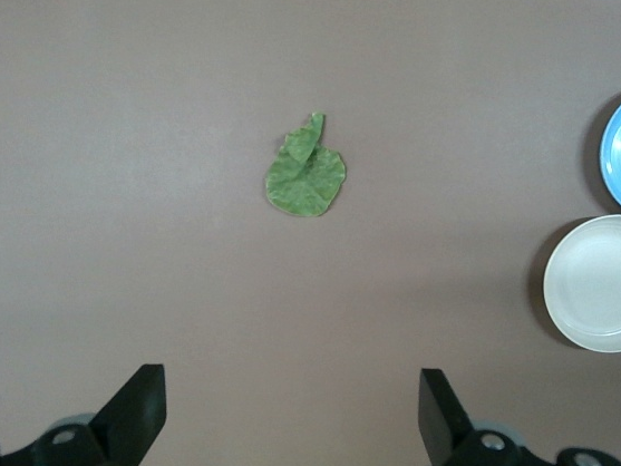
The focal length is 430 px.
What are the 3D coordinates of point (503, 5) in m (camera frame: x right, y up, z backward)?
(0.268, 0.317, -0.585)

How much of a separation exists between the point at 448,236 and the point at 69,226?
0.55 meters

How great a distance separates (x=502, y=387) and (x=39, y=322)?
702 mm

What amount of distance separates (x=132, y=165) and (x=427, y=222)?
434 millimetres

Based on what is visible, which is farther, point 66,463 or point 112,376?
point 112,376

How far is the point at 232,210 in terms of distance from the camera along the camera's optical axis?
62.8cm

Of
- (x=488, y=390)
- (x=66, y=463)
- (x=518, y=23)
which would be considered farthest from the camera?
(x=488, y=390)

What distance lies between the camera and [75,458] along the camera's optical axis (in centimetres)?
10.4

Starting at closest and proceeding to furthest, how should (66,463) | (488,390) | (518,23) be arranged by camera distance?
(66,463)
(518,23)
(488,390)

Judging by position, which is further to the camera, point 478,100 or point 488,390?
point 488,390

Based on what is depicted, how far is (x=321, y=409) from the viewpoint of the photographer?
654mm

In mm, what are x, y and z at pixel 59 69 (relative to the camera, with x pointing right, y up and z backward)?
(-357, 233, -615)

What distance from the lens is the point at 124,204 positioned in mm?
633

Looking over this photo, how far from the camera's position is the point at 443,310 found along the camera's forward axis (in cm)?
63.2

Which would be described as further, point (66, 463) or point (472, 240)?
point (472, 240)

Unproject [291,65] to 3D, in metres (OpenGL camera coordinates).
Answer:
(-0.026, 0.236, -0.604)

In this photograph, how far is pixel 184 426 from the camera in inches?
26.18

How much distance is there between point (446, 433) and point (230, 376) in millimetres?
583

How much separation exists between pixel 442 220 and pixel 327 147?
0.20m

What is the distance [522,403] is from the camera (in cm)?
64.3

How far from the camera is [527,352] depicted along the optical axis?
63.5cm

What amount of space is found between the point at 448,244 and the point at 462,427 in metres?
0.53

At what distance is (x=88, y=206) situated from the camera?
0.64m
